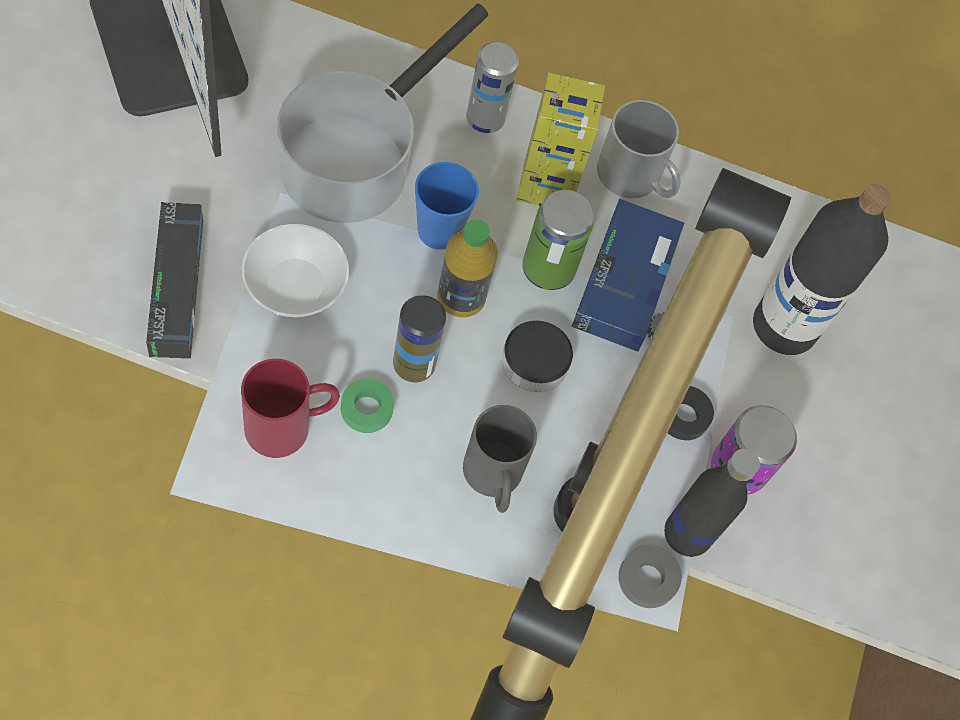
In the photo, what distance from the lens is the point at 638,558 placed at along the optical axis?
62.95 inches

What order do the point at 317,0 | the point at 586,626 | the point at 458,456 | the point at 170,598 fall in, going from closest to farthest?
the point at 586,626 → the point at 458,456 → the point at 170,598 → the point at 317,0

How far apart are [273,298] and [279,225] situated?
0.11 m

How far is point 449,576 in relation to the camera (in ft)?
7.30

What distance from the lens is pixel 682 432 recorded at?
1676 mm

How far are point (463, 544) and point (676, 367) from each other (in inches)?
19.80

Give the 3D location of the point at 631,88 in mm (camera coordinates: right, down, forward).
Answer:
(297, -532, 2697)

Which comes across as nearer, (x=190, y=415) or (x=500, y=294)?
(x=500, y=294)

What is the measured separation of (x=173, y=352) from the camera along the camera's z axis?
5.390ft

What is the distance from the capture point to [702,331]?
1.18 metres

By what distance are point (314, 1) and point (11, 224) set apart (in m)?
1.15

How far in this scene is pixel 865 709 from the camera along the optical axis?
214.0 cm

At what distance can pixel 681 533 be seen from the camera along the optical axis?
1.58 m

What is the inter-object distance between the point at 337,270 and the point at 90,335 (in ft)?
1.01

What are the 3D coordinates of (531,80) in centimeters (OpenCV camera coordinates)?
(10.0, -54.3, 267.6)

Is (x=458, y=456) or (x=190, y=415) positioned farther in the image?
(x=190, y=415)

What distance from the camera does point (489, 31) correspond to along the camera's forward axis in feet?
8.91
